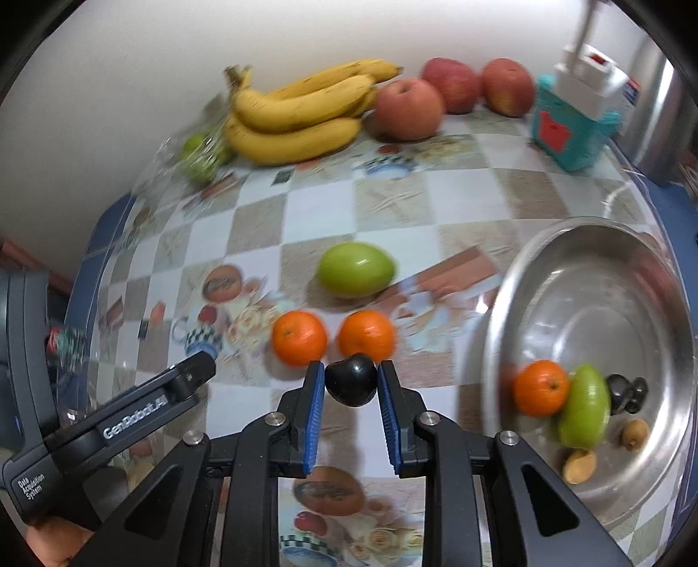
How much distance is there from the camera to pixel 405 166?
0.227 meters

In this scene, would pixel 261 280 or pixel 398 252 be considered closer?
pixel 398 252

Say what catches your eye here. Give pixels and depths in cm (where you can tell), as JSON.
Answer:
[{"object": "small dark fruit", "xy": [351, 385], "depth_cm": 11.7}, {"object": "green fruit", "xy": [356, 269], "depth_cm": 17.0}, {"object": "steel bowl", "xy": [580, 227]}]

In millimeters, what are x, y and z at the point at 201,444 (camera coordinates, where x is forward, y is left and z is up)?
(62, 43, -43)

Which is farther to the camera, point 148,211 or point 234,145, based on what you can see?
point 148,211

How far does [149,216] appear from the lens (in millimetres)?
338

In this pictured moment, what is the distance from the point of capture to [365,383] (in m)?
0.118

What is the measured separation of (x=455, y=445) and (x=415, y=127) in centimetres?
25.9

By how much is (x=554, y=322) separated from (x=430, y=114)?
21.3 centimetres

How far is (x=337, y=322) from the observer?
0.195 metres

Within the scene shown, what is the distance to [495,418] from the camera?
0.385 feet

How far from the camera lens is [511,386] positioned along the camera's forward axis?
0.458 feet

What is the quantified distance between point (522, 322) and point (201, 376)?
20.7cm

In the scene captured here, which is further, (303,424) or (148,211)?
(148,211)

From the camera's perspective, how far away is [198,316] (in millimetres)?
233

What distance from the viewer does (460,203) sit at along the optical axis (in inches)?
7.88

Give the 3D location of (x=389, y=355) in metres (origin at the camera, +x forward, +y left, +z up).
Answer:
(0.159, -0.025, -0.034)

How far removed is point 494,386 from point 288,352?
0.407 feet
